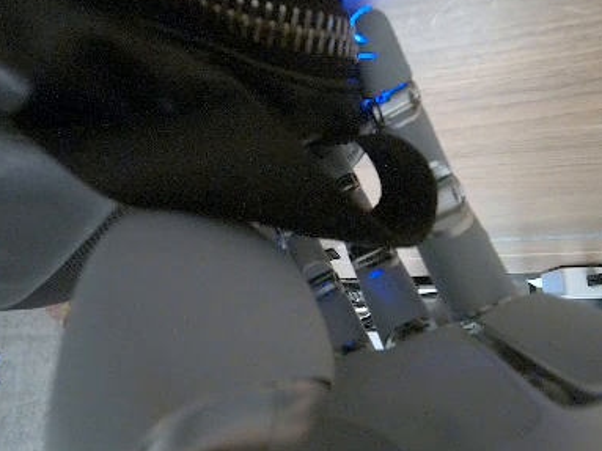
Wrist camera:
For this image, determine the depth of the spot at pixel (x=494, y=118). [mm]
196
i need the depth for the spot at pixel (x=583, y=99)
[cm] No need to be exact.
18
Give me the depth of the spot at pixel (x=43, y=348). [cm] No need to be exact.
106
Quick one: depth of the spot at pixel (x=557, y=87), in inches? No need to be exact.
7
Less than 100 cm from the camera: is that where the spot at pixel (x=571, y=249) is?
Yes
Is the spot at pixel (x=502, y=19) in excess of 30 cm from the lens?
No
